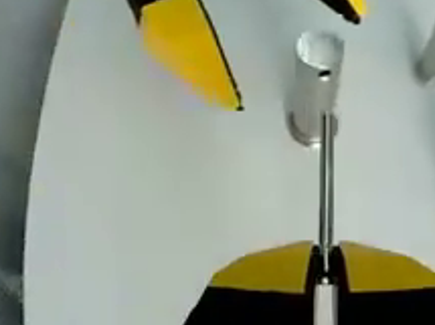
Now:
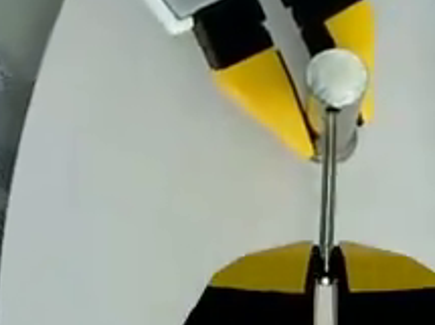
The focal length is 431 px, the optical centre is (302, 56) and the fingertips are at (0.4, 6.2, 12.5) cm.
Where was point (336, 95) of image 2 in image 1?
[324, 65]
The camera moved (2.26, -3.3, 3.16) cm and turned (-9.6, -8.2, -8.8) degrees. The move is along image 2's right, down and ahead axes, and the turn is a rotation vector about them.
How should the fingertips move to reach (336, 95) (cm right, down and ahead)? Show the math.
Same point in image 1: (324, 65)
Lens distortion: small
Corrected for the turn = (324, 65) rotated by (9.6, 8.2, 8.8) degrees = (391, 0)
Parallax in y = 0 - 95 = -95 px
Pixels from centre = 0 - 56 = -56 px
Depth = (focal length * move down - pixels from centre * move ahead) / parallax = (431 * (-3.3) - (-56) * 3.16) / (-95) = (-1422.3 - (-176.96)) / (-95) = -1245.34 / (-95) = 13.1 cm
Right of the camera = (x - centre x) * depth / focal length = (336 - 302) * 13.1 / 431 = 1.0 cm
Down from the camera = (y - centre y) * depth / focal length = (95 - 56) * 13.1 / 431 = 1.2 cm
Offset = (right, down, depth) - fingertips = (1.0, 1.2, 13.1) - (0.4, 6.2, 12.5) = (0.6, -5.0, 0.6) cm
Would the fingertips close on that exact spot? no
